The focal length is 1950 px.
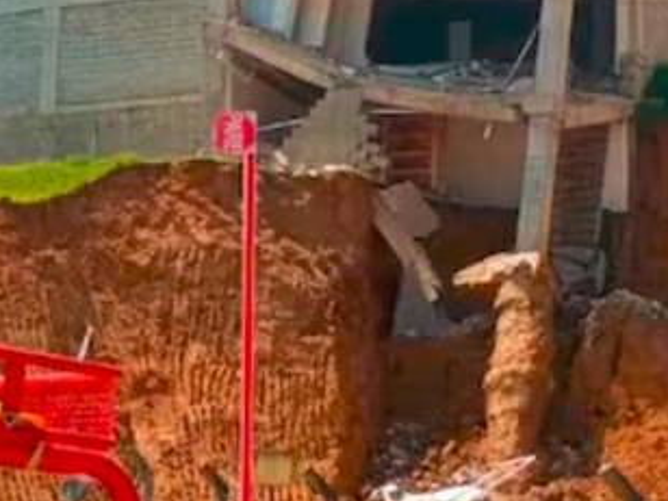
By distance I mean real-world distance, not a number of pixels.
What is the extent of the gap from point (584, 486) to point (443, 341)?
186 inches

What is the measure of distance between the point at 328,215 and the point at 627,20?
23.1ft

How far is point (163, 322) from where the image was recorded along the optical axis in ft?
104

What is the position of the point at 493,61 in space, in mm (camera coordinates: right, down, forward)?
(3019, -3577, 37094)

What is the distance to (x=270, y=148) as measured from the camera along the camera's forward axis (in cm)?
3477

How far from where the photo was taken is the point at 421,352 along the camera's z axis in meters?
32.6

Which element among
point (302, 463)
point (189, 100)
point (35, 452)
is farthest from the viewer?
point (189, 100)

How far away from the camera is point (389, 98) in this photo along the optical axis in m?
33.4

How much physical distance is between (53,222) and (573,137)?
9.47 m

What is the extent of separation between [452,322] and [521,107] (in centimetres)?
384

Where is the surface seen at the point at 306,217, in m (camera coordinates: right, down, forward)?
(-0.45, -0.53, 32.00)

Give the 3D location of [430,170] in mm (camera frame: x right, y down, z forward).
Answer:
(1703, -1419, 34545)

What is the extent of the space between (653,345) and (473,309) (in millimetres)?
3645

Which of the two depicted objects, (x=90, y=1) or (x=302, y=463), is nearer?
(x=302, y=463)

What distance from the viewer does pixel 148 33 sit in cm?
3679

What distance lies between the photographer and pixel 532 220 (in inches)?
1273

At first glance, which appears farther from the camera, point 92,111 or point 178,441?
point 92,111

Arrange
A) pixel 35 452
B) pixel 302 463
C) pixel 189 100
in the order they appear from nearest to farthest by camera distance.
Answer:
pixel 35 452, pixel 302 463, pixel 189 100

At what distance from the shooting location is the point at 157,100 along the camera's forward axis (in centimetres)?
3626

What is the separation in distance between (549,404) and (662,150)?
7285 mm

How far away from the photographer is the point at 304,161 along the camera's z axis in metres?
33.6

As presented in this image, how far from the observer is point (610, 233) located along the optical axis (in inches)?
1365

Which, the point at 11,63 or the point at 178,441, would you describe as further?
the point at 11,63
